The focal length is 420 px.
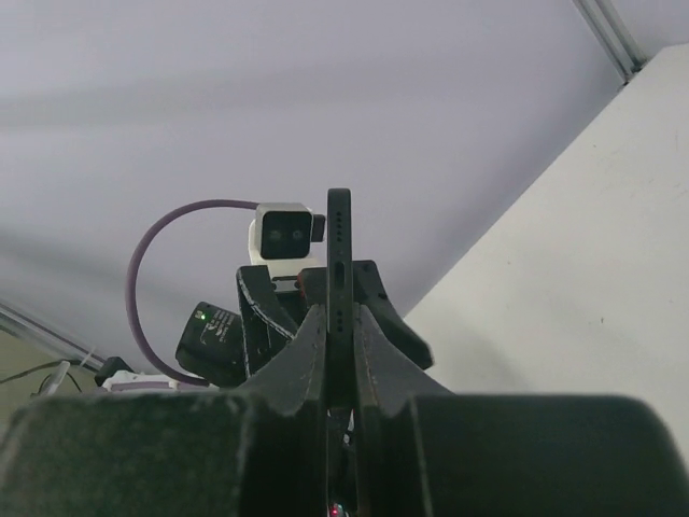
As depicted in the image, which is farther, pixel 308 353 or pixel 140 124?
pixel 140 124

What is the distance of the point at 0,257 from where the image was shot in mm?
669

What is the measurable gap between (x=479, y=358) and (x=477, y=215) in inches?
12.99

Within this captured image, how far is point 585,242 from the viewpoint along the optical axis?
54.1 cm

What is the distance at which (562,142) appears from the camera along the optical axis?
777 millimetres

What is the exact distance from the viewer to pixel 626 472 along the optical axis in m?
0.030

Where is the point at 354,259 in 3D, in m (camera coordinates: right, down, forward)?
(0.017, -0.010, 0.777)

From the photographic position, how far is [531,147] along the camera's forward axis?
76.9 cm

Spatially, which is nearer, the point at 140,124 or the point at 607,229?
the point at 607,229

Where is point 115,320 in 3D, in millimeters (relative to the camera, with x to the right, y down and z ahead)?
(-409, 100, 741)

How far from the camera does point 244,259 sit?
2.438ft

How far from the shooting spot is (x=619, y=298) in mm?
455

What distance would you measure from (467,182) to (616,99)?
0.264 m

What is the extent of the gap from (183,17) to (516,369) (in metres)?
0.655

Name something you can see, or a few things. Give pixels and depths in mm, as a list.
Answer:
- phone (339, 260): 126 mm

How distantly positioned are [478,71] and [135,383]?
69.2cm

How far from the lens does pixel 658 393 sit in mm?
370

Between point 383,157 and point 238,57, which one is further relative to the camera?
point 383,157
